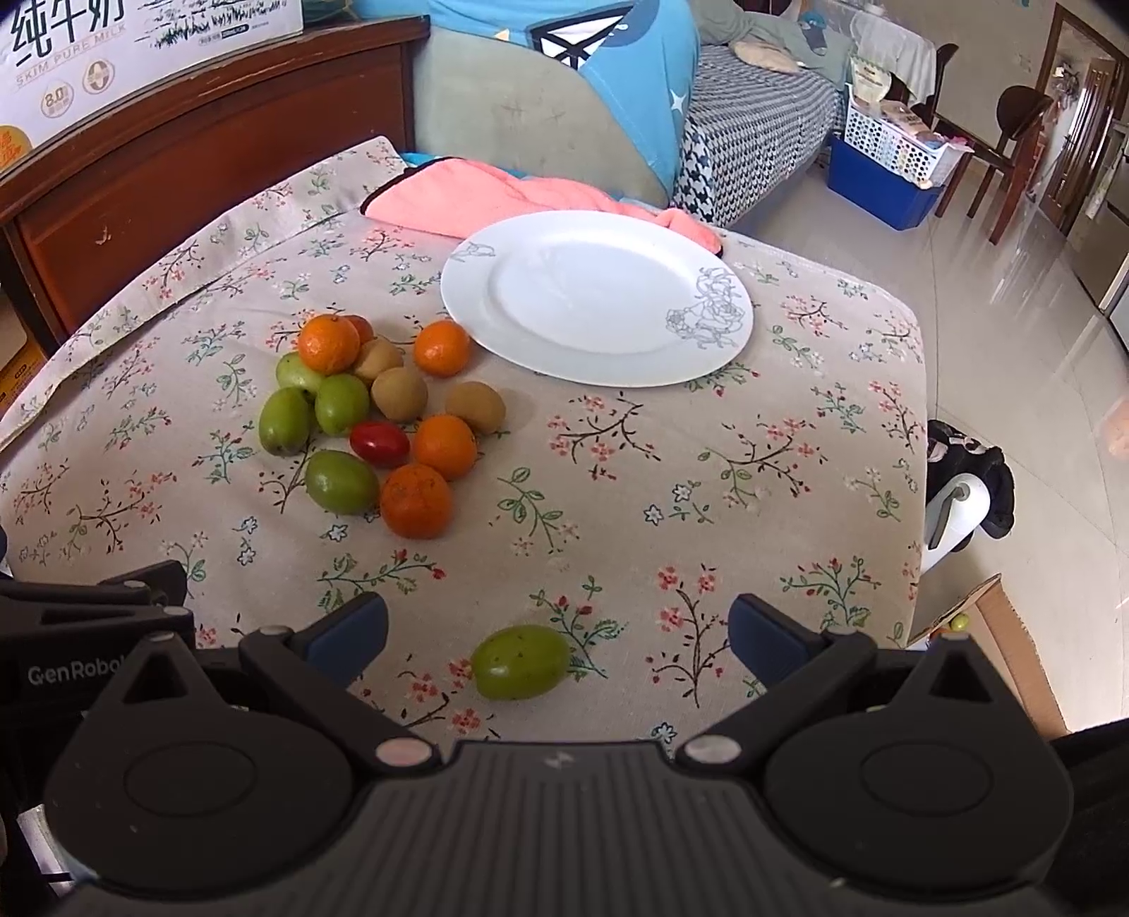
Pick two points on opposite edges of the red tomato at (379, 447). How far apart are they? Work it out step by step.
Real span: about 2.1 cm
Edge pixels: (379, 421), (379, 466)
Apparent span = 466 - 421 = 45 px
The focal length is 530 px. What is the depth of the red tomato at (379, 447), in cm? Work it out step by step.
Depth = focal length * real span / apparent span = 530 * 2.1 / 45 = 24.7 cm
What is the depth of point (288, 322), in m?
0.309
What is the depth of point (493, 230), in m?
0.358
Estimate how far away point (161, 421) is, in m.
0.254
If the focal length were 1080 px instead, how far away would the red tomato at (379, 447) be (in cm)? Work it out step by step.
Depth = focal length * real span / apparent span = 1080 * 2.1 / 45 = 50.4 cm
